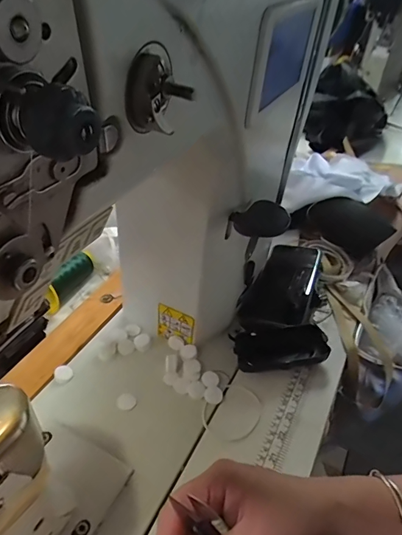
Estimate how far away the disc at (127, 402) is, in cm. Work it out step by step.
Opposite edges: (116, 402), (136, 402)
Actual size ≈ 2.3 cm
Apparent size = 136 - 116 = 20 px
Focal length ≈ 400 px
Depth = focal length · actual size / apparent size = 400 · 2.3 / 20 = 46.0 cm
